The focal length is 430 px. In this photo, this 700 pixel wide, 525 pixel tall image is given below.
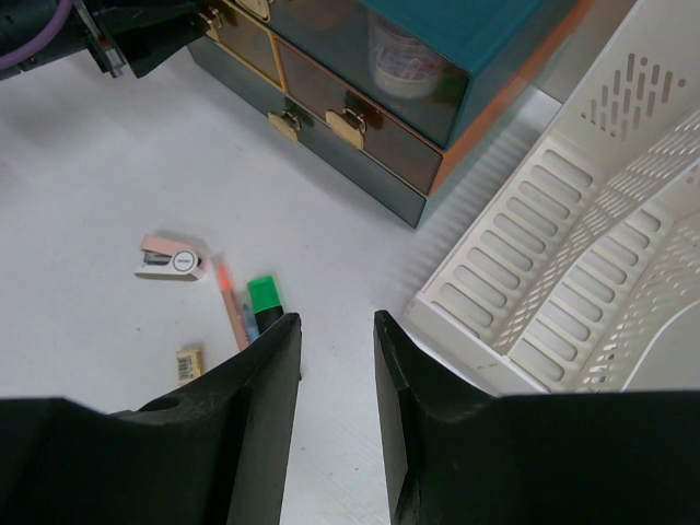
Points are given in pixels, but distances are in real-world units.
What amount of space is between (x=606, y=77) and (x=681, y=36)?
0.07 m

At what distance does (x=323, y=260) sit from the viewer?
43.7 cm

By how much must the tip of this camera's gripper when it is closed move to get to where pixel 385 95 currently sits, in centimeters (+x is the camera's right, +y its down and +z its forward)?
(2.8, -13.4, 14.1)

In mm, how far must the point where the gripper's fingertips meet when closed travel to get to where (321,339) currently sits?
272

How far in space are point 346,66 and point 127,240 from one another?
0.969 ft

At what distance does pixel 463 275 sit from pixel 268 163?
0.24m

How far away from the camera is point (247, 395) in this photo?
0.08 metres

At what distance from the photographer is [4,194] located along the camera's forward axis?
46.1 centimetres

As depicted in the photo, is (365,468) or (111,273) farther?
(111,273)

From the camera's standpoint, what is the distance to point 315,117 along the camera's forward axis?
0.39 m

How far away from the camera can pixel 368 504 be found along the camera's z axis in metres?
0.38

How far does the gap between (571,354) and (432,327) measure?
0.14m

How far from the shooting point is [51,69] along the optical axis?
503 mm

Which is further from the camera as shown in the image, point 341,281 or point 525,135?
point 525,135

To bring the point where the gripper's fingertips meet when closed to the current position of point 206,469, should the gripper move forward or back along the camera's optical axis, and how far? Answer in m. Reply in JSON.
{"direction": "back", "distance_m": 0.093}

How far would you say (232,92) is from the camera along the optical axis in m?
0.49

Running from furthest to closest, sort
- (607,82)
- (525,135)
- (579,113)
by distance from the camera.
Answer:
1. (525,135)
2. (579,113)
3. (607,82)

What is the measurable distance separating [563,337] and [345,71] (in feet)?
1.02

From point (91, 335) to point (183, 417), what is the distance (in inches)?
16.85

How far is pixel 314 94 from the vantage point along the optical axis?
0.36m

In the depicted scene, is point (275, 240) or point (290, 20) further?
point (275, 240)

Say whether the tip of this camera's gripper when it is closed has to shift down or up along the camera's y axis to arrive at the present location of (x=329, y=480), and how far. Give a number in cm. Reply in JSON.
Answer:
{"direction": "down", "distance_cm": 17.2}

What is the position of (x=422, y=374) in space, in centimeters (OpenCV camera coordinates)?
(1.5, 2.2, 8.9)

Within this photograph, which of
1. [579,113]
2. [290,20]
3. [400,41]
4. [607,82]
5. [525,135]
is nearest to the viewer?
[400,41]

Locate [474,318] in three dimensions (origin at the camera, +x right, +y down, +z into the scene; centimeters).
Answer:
(11.8, 5.1, 41.8)

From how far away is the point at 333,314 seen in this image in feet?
1.38

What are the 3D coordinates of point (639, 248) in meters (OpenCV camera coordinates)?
(0.290, -0.017, 0.432)
